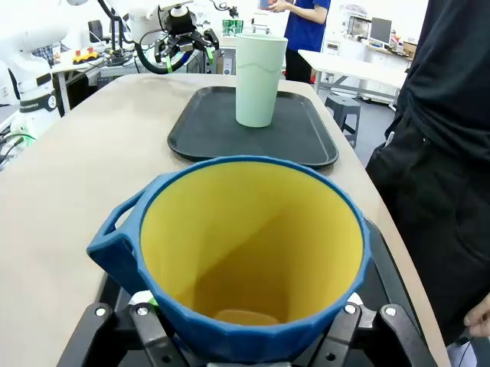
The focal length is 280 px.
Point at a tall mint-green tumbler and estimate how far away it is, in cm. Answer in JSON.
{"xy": [261, 53], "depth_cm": 40.3}
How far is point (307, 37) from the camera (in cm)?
167.9
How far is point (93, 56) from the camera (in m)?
1.55
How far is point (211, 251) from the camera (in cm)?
14.6
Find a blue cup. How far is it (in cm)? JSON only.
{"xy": [247, 248], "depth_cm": 15.1}
